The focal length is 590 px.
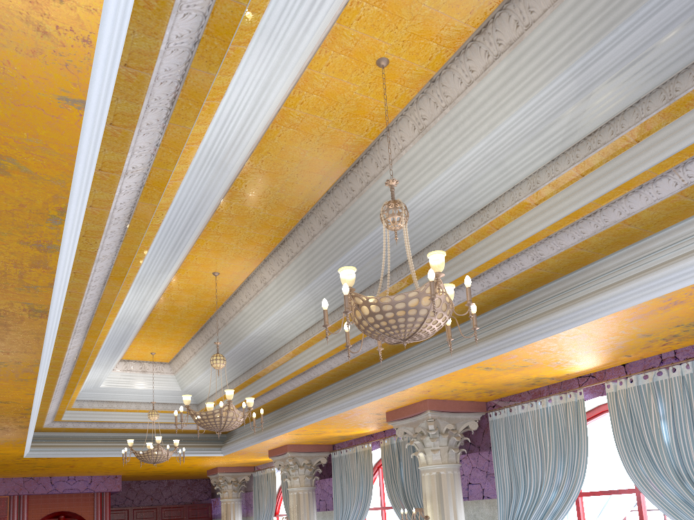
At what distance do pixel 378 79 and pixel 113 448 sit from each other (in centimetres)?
991

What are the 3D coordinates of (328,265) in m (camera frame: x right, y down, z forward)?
(-0.20, 0.07, 6.71)

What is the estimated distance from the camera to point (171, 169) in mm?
3854

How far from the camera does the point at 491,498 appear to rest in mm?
7874

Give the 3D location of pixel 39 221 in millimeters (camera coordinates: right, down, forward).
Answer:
(-1468, -171, 2977)

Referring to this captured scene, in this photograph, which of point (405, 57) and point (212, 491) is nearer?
point (405, 57)

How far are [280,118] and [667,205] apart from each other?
300 centimetres

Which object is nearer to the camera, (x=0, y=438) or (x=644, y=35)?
(x=644, y=35)

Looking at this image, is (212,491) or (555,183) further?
(212,491)

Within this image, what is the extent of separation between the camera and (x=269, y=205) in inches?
253

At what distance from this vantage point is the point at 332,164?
586cm

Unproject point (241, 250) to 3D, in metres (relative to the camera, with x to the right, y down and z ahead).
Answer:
(-1.26, -0.09, 7.34)

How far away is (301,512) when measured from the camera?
11431 millimetres

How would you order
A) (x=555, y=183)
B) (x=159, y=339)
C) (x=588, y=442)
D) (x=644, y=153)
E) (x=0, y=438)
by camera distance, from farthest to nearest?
(x=159, y=339) → (x=0, y=438) → (x=588, y=442) → (x=555, y=183) → (x=644, y=153)

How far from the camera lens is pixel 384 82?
16.2ft

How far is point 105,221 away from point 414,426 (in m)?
5.47

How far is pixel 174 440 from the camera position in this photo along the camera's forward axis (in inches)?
412

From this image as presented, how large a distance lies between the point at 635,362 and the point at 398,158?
139 inches

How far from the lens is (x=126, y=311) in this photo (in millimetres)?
7503

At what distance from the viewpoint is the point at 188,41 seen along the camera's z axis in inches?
116

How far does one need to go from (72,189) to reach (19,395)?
4475mm

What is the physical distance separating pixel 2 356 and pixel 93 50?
3780 mm

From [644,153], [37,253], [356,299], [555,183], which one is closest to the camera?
[37,253]
